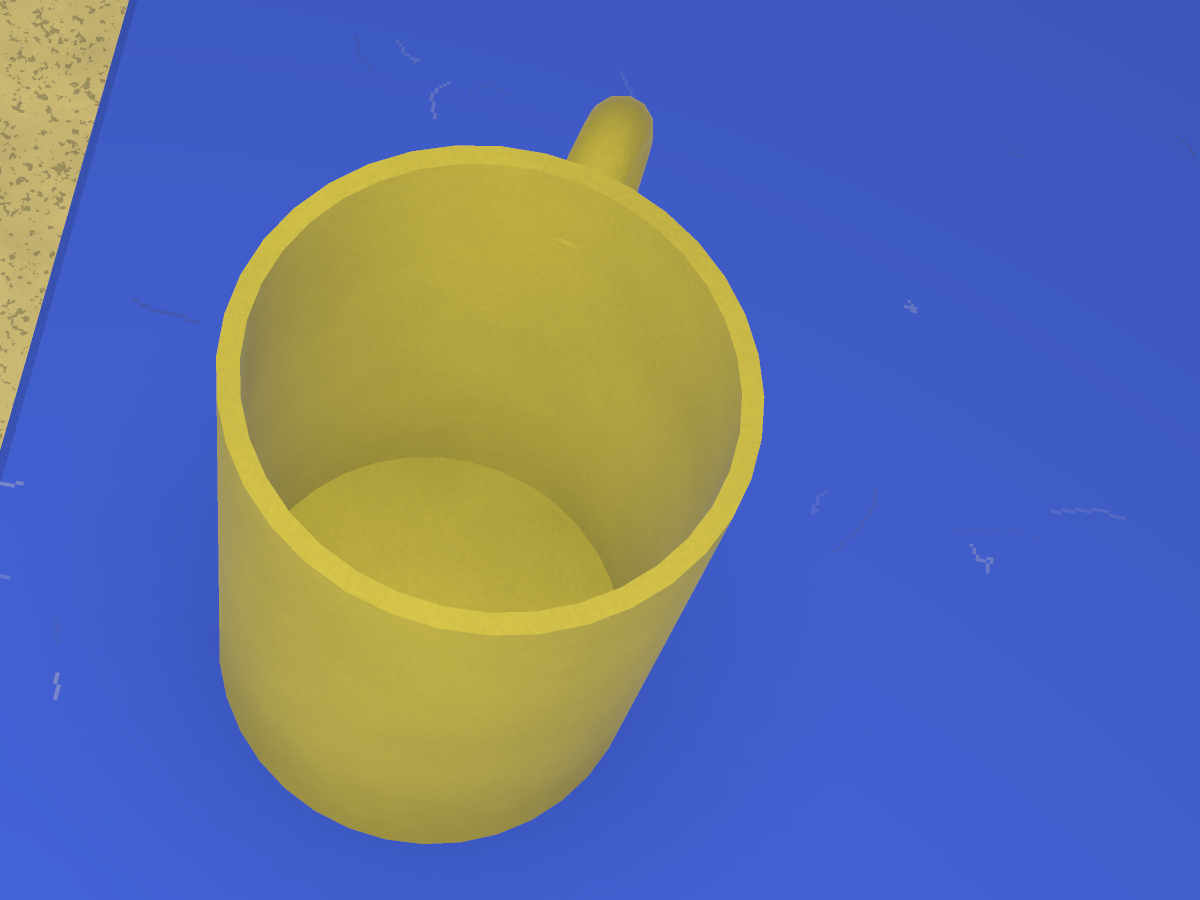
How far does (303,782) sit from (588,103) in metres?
0.151

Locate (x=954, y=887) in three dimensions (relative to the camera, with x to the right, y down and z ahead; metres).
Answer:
(0.060, 0.074, 0.353)

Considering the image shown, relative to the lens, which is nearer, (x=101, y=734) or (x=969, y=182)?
(x=101, y=734)

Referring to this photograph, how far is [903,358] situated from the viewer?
15.61 inches

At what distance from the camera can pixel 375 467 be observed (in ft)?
1.196

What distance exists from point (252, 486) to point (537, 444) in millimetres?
101

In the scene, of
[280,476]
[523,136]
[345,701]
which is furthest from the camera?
[523,136]

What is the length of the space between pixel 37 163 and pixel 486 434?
981mm

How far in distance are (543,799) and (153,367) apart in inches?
4.17

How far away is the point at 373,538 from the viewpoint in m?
0.359

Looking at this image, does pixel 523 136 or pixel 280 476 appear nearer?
pixel 280 476

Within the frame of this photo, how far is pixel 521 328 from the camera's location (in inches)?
12.71

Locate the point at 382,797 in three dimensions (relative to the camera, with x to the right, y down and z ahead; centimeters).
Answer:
(-3.4, 5.4, 32.1)

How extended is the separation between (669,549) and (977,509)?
89 mm

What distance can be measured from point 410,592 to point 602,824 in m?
0.051

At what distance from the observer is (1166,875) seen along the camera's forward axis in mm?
360

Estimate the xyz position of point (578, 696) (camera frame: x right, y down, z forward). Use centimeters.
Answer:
(-0.3, 3.4, 28.6)

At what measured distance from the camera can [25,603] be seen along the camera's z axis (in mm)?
348

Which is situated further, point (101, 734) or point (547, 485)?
point (547, 485)

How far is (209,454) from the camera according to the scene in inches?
14.37

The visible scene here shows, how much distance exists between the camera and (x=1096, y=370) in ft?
1.320

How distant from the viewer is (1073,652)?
375 millimetres

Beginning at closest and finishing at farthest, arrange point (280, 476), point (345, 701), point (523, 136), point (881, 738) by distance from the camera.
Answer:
point (345, 701) < point (280, 476) < point (881, 738) < point (523, 136)
